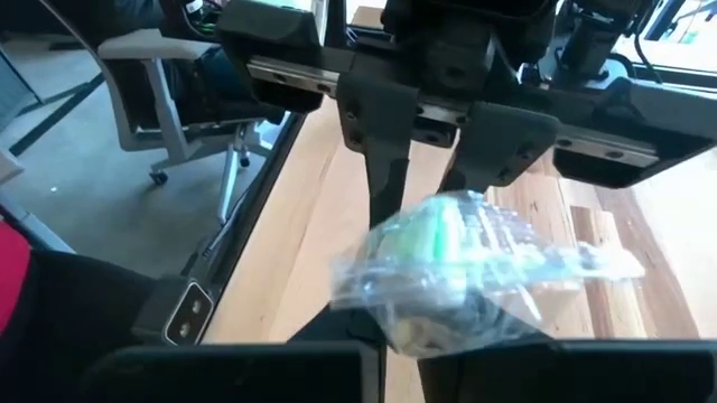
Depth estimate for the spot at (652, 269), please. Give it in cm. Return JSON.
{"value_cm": 33.8}

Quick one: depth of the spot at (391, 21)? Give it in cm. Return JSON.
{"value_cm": 14.0}

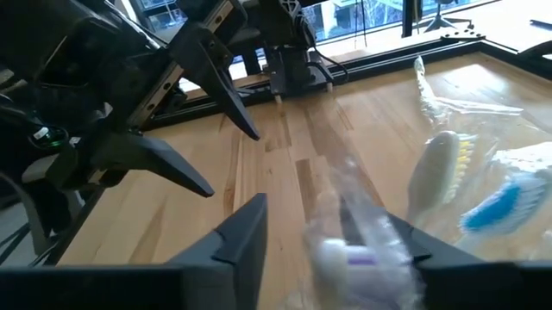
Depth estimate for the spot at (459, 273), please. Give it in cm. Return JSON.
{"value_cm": 4.6}

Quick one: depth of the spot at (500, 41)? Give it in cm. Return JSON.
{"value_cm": 51.9}

